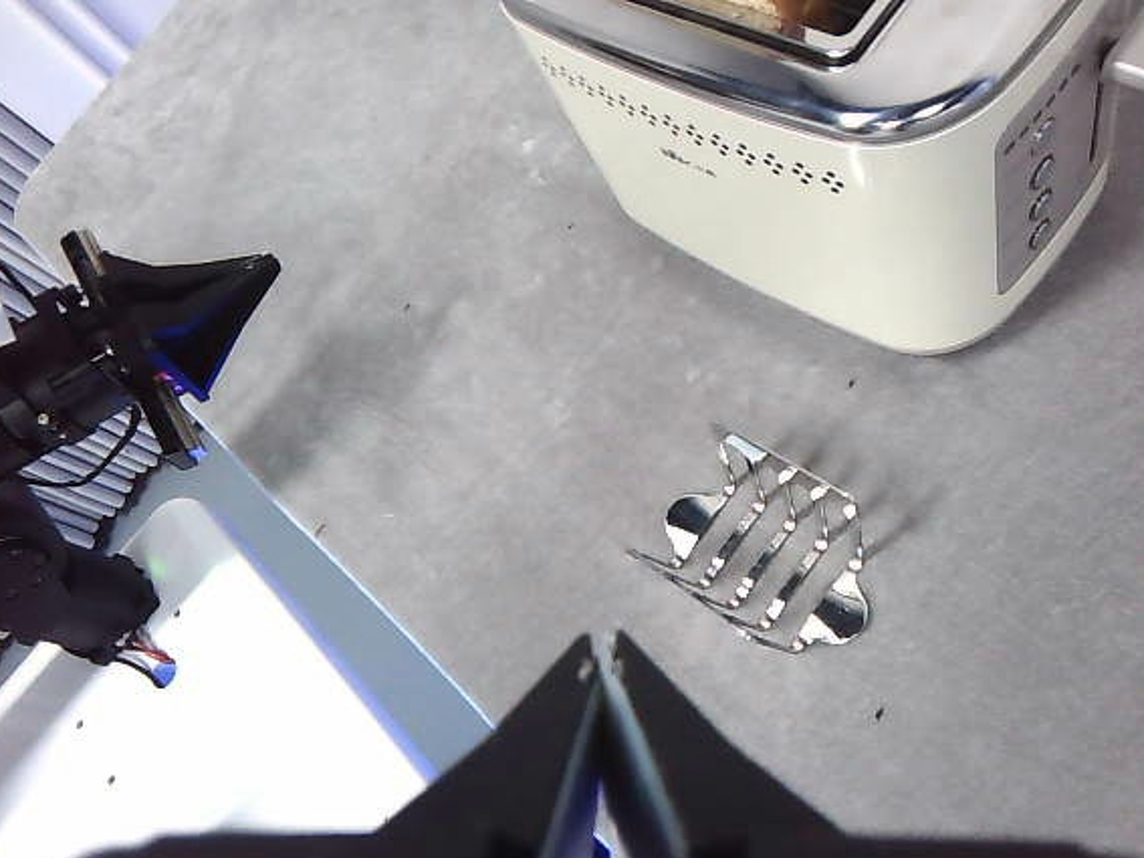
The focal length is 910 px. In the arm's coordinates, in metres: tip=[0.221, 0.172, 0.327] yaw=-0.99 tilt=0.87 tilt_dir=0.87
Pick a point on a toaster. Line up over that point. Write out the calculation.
Toaster: pixel (884, 162)
Spot straight below the gripper: (839, 856)
Offset right in the picture ~ 0.055 m
Offset up in the picture ~ 0.208 m
Picture right, in the arm's axes = (cos(yaw), sin(yaw)) = (cos(-0.99), sin(-0.99)) = (0.549, -0.836)
Picture up, in the arm's axes = (-sin(yaw), cos(yaw)) = (0.836, 0.549)
Move = offset right * picture right + offset up * picture up = 0.055 * (0.549, -0.836) + 0.208 * (0.836, 0.549) = (0.204, 0.068) m
Goal = tip + move = (0.221, 0.172) + (0.204, 0.068) = (0.425, 0.240) m
Length of the move = sqrt(0.204**2 + 0.068**2) = 0.215 m
Lined up already (within 0.02 m)? 0.215 >= 0.02, so no
